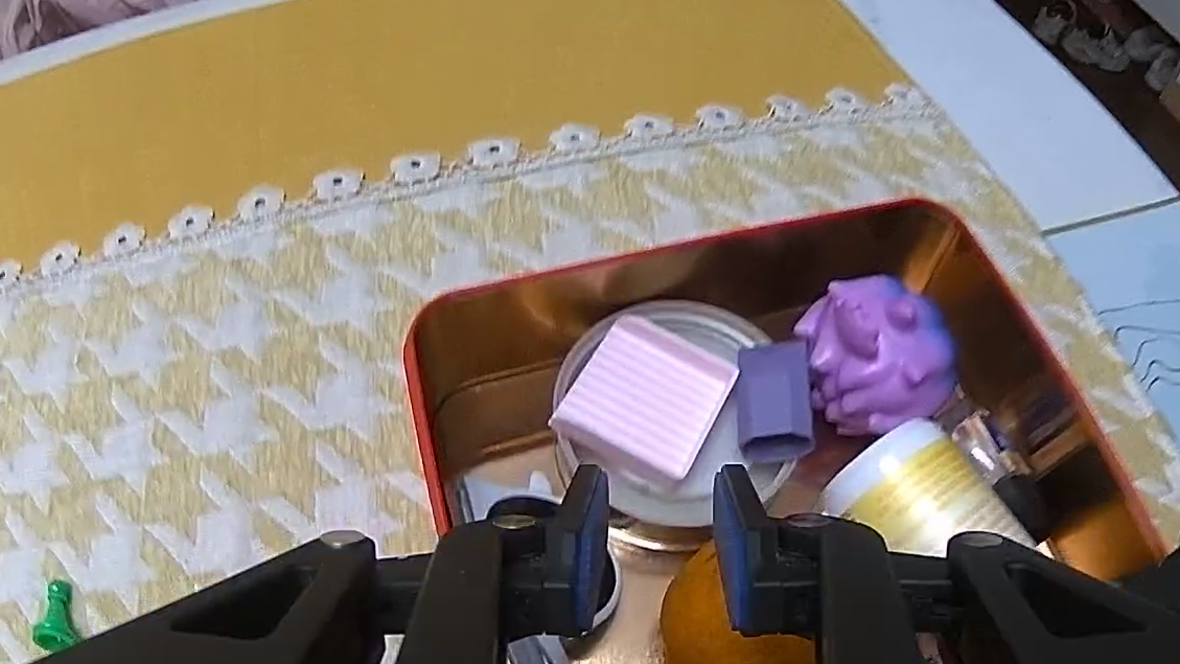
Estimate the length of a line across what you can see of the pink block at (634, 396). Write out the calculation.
True span ≈ 4.1 cm
Endpoints: (583, 370), (707, 433)
Span in the image = sqrt((707 - 583)^2 + (433 - 370)^2) = 139 px
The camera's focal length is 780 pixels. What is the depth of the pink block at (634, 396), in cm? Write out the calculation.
Depth = focal length * true span / span in the image = 780 * 4.1 / 139 = 23.0 cm
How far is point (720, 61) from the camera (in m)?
0.393
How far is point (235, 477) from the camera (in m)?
0.237
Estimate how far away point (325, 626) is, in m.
0.073
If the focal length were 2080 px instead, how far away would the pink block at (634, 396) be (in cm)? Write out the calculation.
Depth = focal length * true span / span in the image = 2080 * 4.1 / 139 = 61.4 cm
